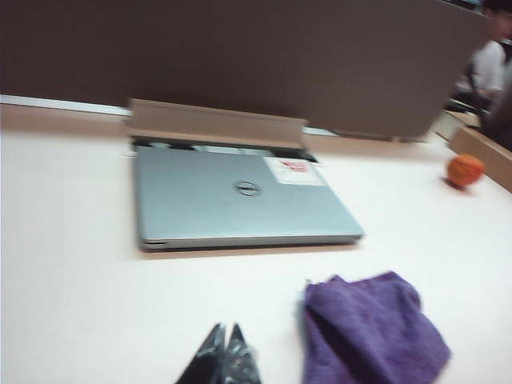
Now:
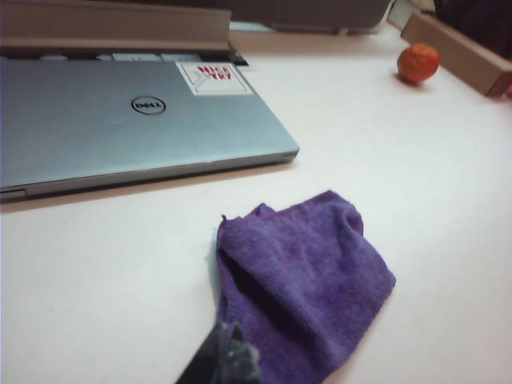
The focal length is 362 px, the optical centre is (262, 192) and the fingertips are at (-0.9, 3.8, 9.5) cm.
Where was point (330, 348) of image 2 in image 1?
out of view
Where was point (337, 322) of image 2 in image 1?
[404, 379]
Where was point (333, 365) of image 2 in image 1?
out of view
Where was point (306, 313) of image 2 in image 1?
[381, 364]
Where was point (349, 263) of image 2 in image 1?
[412, 333]
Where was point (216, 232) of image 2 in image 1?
[300, 293]
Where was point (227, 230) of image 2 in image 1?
[315, 290]
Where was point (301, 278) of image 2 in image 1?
[373, 339]
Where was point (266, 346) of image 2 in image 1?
out of view
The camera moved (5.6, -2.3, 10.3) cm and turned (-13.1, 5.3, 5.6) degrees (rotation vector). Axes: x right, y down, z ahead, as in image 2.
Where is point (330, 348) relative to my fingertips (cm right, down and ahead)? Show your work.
In image 1: out of view, so can't triangulate
Depth ≈ 26.8 cm
Right of the camera ≈ 5.0 cm
Down from the camera ≈ 11.4 cm
Offset = (right, down, depth) - fingertips = (5.0, 11.4, 26.8) - (-0.9, 3.8, 9.5) = (5.9, 7.6, 17.3) cm
Between the fingers? no
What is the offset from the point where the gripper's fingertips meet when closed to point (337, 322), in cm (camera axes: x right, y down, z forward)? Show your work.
In image 1: (404, 379)
Lens distortion: small
Corrected for the turn = (404, 379) rotated by (13.1, -5.3, -5.6) degrees = (369, 269)
Shift in y = 269 - 322 = -53 px
Pixels from centre = 269 - 192 = 77 px
Depth = (focal length × move down - pixels from centre × move ahead) / shift = (362 × (-2.3) - 77 × 10.3) / (-53) = (-832.6 - 793.1) / (-53) = -1625.7 / (-53) = 30.7 cm
Right of the camera = (x - centre x) × depth / focal length = (337 - 262) × 30.7 / 362 = 6.4 cm
Down from the camera = (y - centre y) × depth / focal length = (322 - 192) × 30.7 / 362 = 11.0 cm
Offset = (right, down, depth) - fingertips = (6.4, 11.0, 30.7) - (-0.9, 3.8, 9.5) = (7.3, 7.2, 21.2) cm
Between the fingers? no
